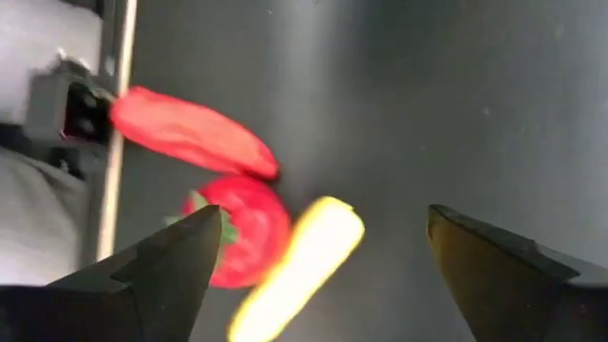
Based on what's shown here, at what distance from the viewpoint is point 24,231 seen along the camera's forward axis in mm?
236

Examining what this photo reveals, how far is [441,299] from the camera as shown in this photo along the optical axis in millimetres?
229

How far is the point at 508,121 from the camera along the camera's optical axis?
23.8 cm

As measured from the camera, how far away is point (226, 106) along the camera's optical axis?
24.4 centimetres

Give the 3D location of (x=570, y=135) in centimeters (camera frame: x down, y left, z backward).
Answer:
(-2.7, -20.7, -23.6)

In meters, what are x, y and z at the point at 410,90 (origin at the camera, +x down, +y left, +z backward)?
(-0.062, -0.085, -0.242)

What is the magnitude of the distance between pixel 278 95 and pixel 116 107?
11.5cm

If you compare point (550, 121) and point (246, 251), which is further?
point (550, 121)

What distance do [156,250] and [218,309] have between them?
184 mm

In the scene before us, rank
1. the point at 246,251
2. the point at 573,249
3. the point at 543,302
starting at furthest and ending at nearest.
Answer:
the point at 573,249
the point at 246,251
the point at 543,302

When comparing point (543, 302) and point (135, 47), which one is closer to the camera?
point (543, 302)

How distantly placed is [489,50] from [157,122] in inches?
10.12

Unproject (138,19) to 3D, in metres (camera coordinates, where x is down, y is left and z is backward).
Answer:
(-0.124, 0.136, -0.252)

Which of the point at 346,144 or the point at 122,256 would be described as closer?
the point at 122,256

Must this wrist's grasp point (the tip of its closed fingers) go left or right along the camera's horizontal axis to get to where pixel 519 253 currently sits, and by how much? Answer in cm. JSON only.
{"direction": "right", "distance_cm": 3.9}

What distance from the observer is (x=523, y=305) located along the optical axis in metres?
0.07

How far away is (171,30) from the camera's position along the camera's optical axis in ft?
0.82

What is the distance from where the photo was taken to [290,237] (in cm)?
20.4

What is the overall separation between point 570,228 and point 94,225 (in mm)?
364

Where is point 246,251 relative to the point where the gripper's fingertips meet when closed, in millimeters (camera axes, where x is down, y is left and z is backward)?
(28, 42, -66)

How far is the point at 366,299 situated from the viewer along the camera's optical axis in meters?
0.23

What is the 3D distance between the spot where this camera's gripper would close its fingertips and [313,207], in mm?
104

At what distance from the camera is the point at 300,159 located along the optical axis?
0.786 ft

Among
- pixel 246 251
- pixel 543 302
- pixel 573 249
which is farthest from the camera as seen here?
pixel 573 249

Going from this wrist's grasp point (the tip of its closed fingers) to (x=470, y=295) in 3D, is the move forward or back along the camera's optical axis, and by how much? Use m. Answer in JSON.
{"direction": "back", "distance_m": 0.025}

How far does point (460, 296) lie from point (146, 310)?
0.270 ft

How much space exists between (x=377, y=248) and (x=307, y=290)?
64mm
